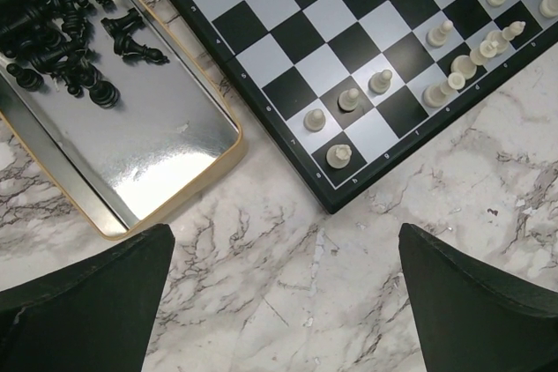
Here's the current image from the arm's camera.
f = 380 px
Along the viewing direction, how far away is the gold-rimmed tray near (190, 158), in inches? 11.6
how much to nudge the hand left or right for the gold-rimmed tray near (190, 158)
Use inches. Use signs: + is right. -3.1
